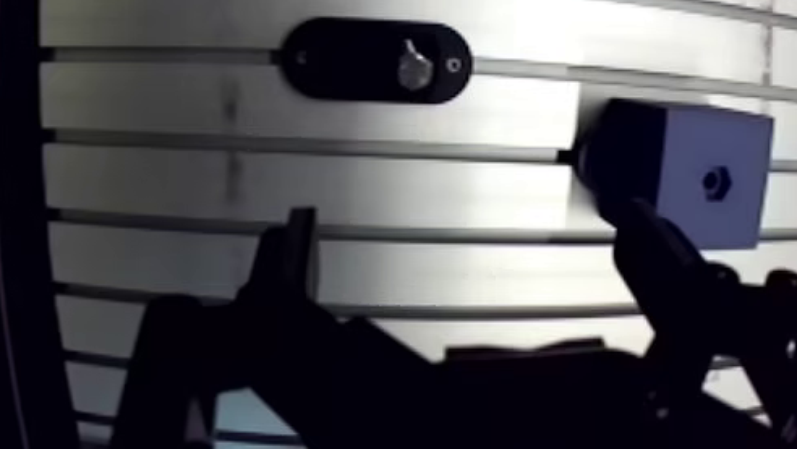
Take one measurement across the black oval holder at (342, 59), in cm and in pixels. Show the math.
Actual size ≈ 4.4 cm
Edge pixels: (372, 100), (374, 19)
Size in pixels = √((374 − 372)² + (100 − 19)²) = 81 px
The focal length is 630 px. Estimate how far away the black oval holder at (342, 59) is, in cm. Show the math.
Distance = focal length × actual size ÷ size in pixels = 630 × 4.4 ÷ 81 = 34.2 cm
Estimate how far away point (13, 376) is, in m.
0.373
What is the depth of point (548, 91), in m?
0.350
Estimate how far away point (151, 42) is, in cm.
34.2
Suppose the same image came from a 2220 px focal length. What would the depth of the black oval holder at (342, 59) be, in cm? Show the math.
Distance = focal length × actual size ÷ size in pixels = 2220 × 4.4 ÷ 81 = 120.6 cm
